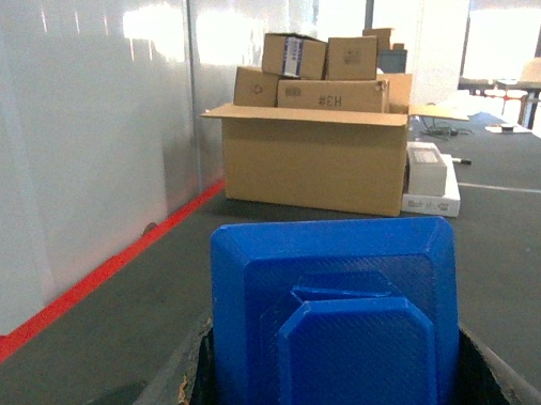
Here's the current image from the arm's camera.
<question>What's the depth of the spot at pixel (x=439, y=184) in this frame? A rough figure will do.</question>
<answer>About 1073 millimetres</answer>
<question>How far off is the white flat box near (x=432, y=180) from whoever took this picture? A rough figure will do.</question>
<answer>About 1074 millimetres</answer>
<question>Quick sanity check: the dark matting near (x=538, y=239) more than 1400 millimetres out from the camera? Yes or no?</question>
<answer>No</answer>
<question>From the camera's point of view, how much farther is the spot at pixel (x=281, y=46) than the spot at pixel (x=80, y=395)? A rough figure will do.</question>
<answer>About 584 millimetres</answer>
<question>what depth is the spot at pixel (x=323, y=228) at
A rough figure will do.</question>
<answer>About 84 millimetres</answer>
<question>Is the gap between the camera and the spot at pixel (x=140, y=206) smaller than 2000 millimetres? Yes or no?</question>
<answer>Yes</answer>
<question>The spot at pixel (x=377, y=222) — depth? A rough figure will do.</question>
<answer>About 84 millimetres</answer>
